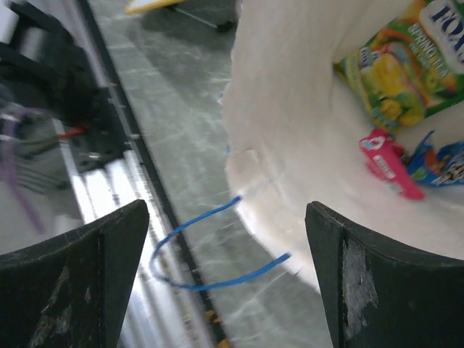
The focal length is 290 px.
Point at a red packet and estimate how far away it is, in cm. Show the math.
Pixel: (384, 156)
Endpoints: (364, 138), (423, 197)
Apparent size = √((423 − 364)² + (197 − 138)²) = 83 px
Actual size ≈ 9.8 cm
Distance from the camera = focal length × actual size ÷ apparent size = 290 × 9.8 ÷ 83 = 34.2 cm
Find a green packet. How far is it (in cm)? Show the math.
Pixel: (397, 72)
Endpoints: (386, 25), (448, 107)
Apparent size = √((448 − 386)² + (107 − 25)²) = 103 px
Actual size ≈ 12.7 cm
Distance from the camera = focal length × actual size ÷ apparent size = 290 × 12.7 ÷ 103 = 35.8 cm
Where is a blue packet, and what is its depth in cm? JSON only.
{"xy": [444, 163], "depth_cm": 32.5}
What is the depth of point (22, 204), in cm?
38.4
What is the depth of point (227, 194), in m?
0.367
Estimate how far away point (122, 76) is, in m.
0.428
